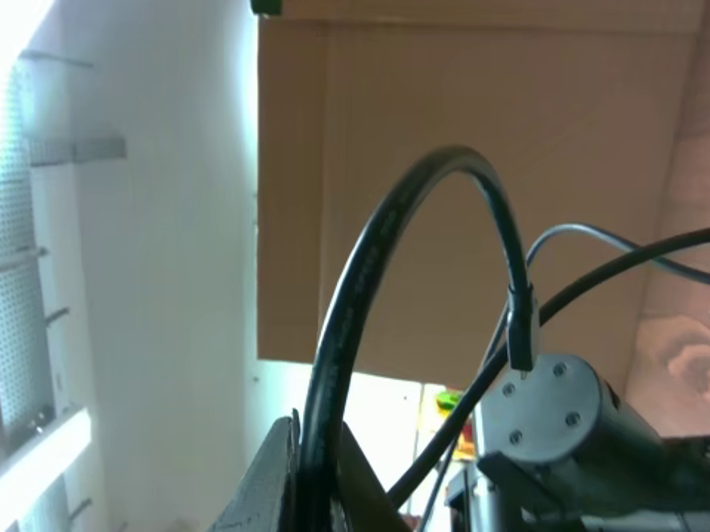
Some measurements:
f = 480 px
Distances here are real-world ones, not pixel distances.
d(the spot at pixel <624, 175>, the spot at pixel <114, 201>) ... 244 cm
which nearer the spot at pixel <389, 506> or the spot at pixel <52, 53> ... the spot at pixel <389, 506>
which nearer the spot at pixel <394, 395> or the spot at pixel <553, 222> ... the spot at pixel <553, 222>
range the spot at pixel <394, 395> to the spot at pixel <144, 263> ... 159 cm
camera depth of the spot at pixel <624, 175> ... 88 cm
